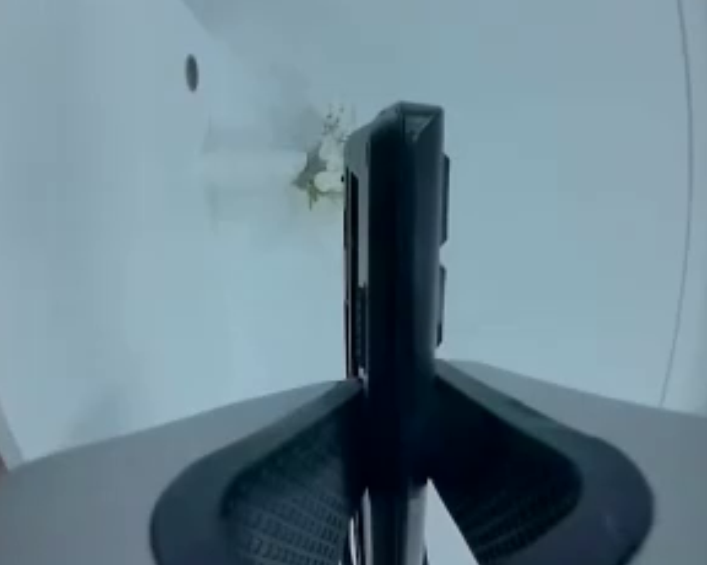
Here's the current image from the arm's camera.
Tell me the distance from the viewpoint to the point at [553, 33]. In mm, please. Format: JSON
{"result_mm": 704}
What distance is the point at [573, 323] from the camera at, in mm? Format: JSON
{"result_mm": 956}
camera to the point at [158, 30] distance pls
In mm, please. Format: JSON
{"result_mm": 425}
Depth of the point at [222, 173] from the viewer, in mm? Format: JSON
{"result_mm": 694}
